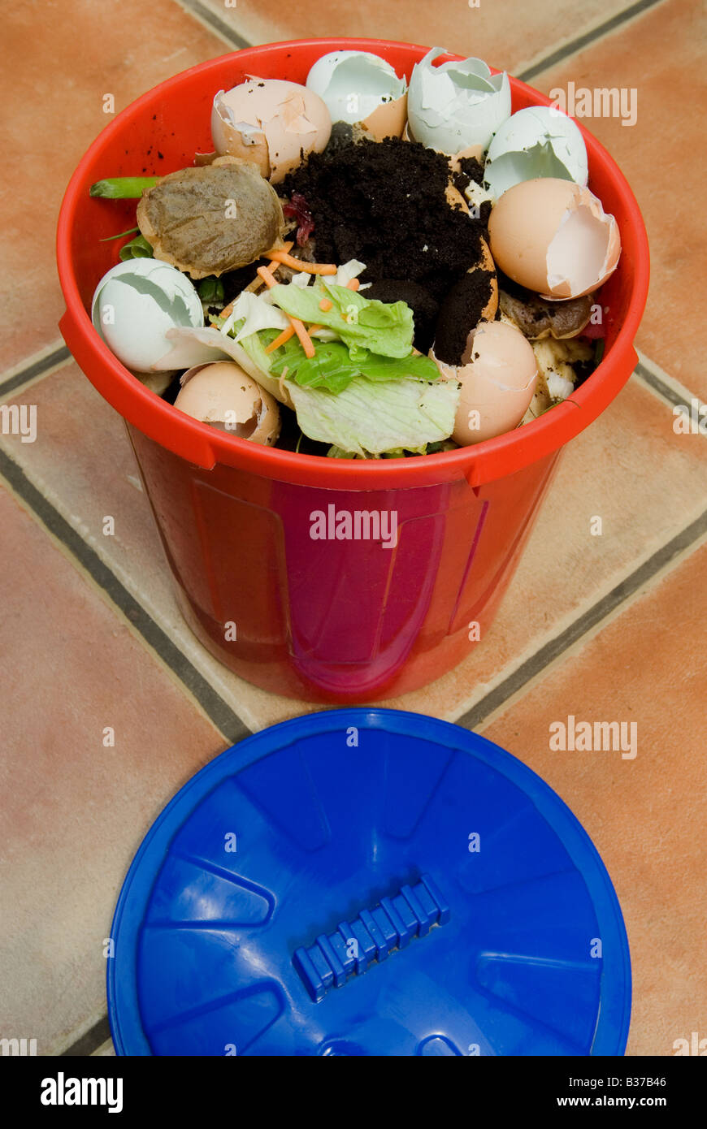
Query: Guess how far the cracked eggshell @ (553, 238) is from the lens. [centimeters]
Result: 55.8
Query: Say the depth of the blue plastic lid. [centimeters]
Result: 61.0
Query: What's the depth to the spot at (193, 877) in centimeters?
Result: 61.3
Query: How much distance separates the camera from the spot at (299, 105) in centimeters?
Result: 58.0
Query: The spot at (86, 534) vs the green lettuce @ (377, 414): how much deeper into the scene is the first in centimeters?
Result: 17.7
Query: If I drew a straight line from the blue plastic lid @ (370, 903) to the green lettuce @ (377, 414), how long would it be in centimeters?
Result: 20.6
